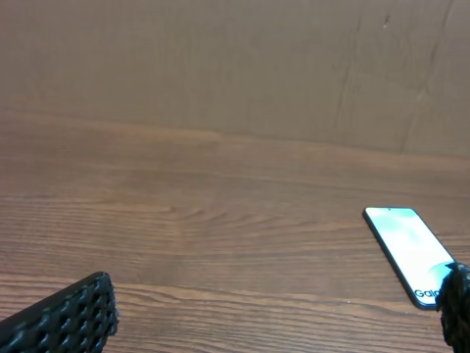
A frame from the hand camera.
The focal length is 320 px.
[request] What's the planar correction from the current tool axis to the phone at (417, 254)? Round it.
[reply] right: 0.17 meters, down: 0.17 meters
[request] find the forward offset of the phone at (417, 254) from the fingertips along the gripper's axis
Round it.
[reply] 0.22 meters
